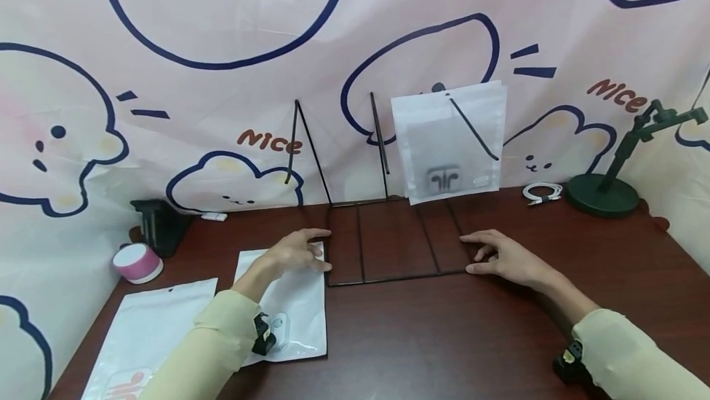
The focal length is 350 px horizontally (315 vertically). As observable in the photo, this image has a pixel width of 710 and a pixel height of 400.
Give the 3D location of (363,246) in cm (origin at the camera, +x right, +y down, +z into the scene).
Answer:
(1.6, 9.7, 65.3)

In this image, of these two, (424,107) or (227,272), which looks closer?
(424,107)

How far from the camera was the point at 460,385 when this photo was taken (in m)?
0.456

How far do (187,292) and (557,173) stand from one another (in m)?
0.749

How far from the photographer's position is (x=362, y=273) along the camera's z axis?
1.987ft

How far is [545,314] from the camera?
508 millimetres

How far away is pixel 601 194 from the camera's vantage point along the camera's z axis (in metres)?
0.664

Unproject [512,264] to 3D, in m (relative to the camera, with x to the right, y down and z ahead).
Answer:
(0.235, 0.107, 0.511)

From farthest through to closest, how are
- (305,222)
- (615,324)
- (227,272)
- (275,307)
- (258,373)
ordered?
(305,222), (227,272), (275,307), (258,373), (615,324)

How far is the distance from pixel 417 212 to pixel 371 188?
0.356 feet

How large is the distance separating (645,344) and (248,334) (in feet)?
1.475

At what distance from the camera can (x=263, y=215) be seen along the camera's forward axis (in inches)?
29.83

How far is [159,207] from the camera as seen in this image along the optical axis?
670mm

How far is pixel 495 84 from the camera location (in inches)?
19.78

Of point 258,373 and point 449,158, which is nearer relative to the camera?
point 258,373

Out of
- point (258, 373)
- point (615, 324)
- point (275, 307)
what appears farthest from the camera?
point (275, 307)

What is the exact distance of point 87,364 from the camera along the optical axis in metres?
0.525

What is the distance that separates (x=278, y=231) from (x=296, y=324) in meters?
0.236

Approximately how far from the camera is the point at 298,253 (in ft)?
1.799

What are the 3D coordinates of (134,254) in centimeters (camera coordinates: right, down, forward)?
(-37.7, 10.3, 61.6)

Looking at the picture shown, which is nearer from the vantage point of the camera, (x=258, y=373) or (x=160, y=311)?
(x=258, y=373)

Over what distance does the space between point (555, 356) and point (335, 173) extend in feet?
1.566

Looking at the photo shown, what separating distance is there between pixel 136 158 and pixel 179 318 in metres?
0.300
